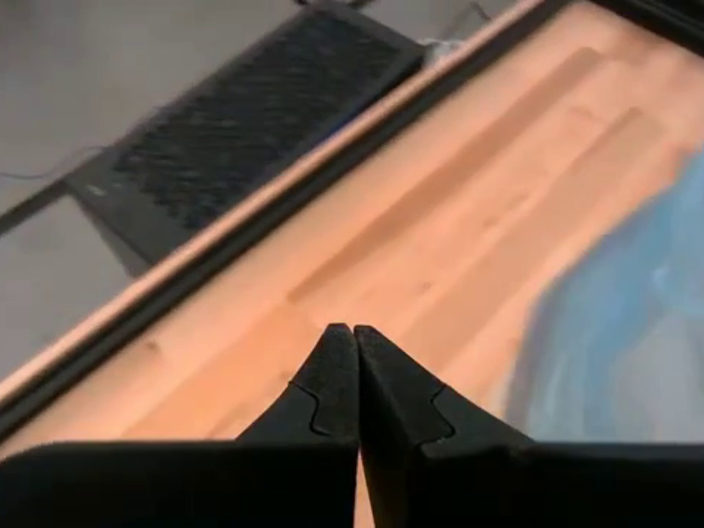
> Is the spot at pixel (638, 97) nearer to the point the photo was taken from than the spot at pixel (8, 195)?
Yes.
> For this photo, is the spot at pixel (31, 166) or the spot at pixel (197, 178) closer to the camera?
The spot at pixel (197, 178).
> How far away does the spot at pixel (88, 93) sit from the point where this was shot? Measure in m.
1.54 meters.
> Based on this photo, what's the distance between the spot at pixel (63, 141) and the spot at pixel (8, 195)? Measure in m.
0.24 meters.
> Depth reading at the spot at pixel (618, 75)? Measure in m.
0.54 meters.
